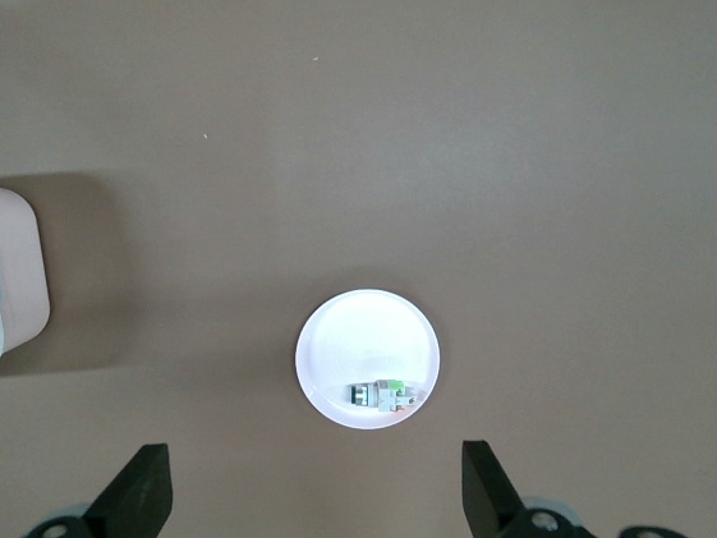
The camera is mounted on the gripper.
### camera to pixel <486, 152> distance pls
62.3 centimeters, roughly.

### Give the 3D distance separating pixel <86, 390> and pixel <523, 138>.
About 65.8 centimeters, straight-line.

### Q: distance between pixel <616, 72> and pixel <409, 536>?
The distance is about 66.5 centimeters.

### Quick one: depth of pixel <523, 138>?
The depth is 62.2 centimeters.

### Along the viewing direction, how far away is pixel <409, 536>?
About 67.9 centimeters from the camera.

### Could you work out the distance between pixel <569, 157> and pixel <146, 464>?
approx 61.8 centimeters

### please estimate depth for pixel <146, 464>
13.5 centimeters from the camera.

### What's the distance from my viewpoint to pixel <569, 157>?
Roughly 62.5 centimeters.

